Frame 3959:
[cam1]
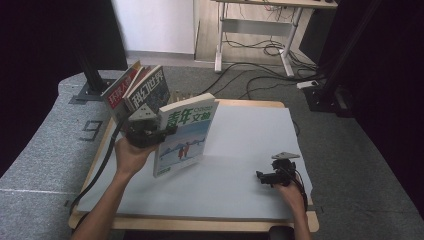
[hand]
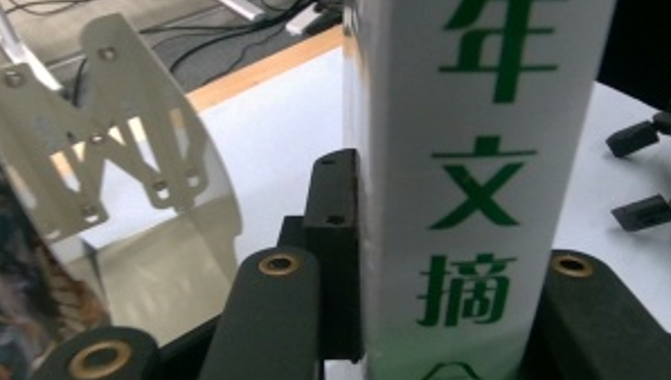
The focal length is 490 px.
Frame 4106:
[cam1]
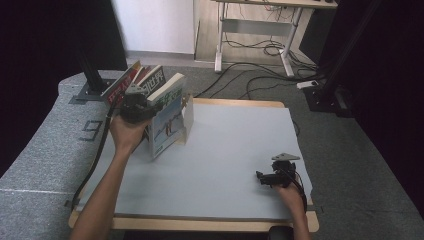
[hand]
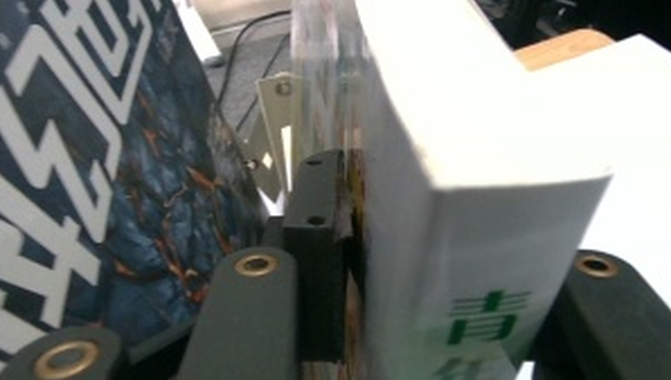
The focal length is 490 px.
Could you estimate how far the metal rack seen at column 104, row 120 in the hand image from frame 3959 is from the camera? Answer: 311 mm.
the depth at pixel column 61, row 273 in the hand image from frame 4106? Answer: 106 mm.
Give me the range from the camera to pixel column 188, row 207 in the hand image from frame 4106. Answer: 188 mm.
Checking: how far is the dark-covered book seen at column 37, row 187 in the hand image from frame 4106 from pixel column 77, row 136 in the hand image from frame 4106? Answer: 24 mm.
